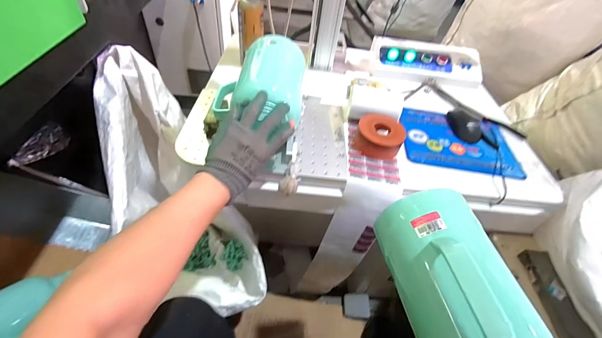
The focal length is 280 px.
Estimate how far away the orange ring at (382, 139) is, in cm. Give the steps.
Edges: (353, 138), (405, 138)
True span ≈ 11.1 cm
Span in the image = 405 − 353 = 52 px
Distance = focal length × true span ÷ span in the image = 280 × 11.1 ÷ 52 = 59.8 cm
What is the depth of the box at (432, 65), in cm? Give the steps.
Edges: (371, 55), (481, 69)
True span ≈ 33.1 cm
Span in the image = √((481 − 371)² + (69 − 55)²) = 111 px
Distance = focal length × true span ÷ span in the image = 280 × 33.1 ÷ 111 = 83.5 cm
